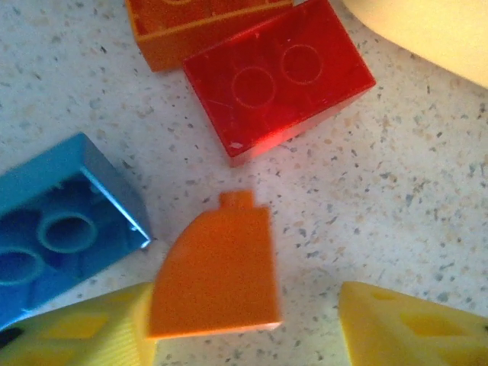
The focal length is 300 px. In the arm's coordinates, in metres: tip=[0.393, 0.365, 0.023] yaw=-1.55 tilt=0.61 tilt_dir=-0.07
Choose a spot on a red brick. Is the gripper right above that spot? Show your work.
Red brick: at (278, 76)
Spot straight below the gripper: (249, 296)
Error right in the image: about 0.008 m
Error up in the image: about 0.064 m
Image right, in the arm's axes = (cos(yaw), sin(yaw)) = (cos(-1.55), sin(-1.55)) = (0.021, -1.000)
Image up, in the arm's axes = (-sin(yaw), cos(yaw)) = (1.000, 0.021)
Move = error right * image right + error up * image up = 0.008 * (0.021, -1.000) + 0.064 * (1.000, 0.021) = (0.064, -0.007) m
Target = tip + move = (0.393, 0.365) + (0.064, -0.007) = (0.457, 0.358) m
Length of the move = sqrt(0.064^2 + (-0.007)^2) = 0.064 m
Lined up (within 0.02 m)? 0.064 >= 0.02, so no
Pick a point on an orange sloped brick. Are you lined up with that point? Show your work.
Orange sloped brick: at (217, 274)
Spot straight below the gripper: (249, 296)
Error right in the image: about -0.009 m
Error up in the image: about 0.010 m
Image right, in the arm's axes = (cos(yaw), sin(yaw)) = (cos(-1.55), sin(-1.55)) = (0.021, -1.000)
Image up, in the arm's axes = (-sin(yaw), cos(yaw)) = (1.000, 0.021)
Move = error right * image right + error up * image up = -0.009 * (0.021, -1.000) + 0.010 * (1.000, 0.021) = (0.010, 0.009) m
Target = tip + move = (0.393, 0.365) + (0.010, 0.009) = (0.403, 0.374) m
Length of the move = sqrt(0.010^2 + 0.009^2) = 0.013 m
Lined up (within 0.02 m)? 0.013 < 0.02, so yes
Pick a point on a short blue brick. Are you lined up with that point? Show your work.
Short blue brick: at (53, 229)
Spot straight below the gripper: (249, 296)
Error right in the image: about -0.055 m
Error up in the image: about 0.022 m
Image right, in the arm's axes = (cos(yaw), sin(yaw)) = (cos(-1.55), sin(-1.55)) = (0.021, -1.000)
Image up, in the arm's axes = (-sin(yaw), cos(yaw)) = (1.000, 0.021)
Move = error right * image right + error up * image up = -0.055 * (0.021, -1.000) + 0.022 * (1.000, 0.021) = (0.021, 0.055) m
Target = tip + move = (0.393, 0.365) + (0.021, 0.055) = (0.414, 0.420) m
Length of the move = sqrt(0.021^2 + 0.055^2) = 0.059 m
Lined up (within 0.02 m)? 0.059 >= 0.02, so no
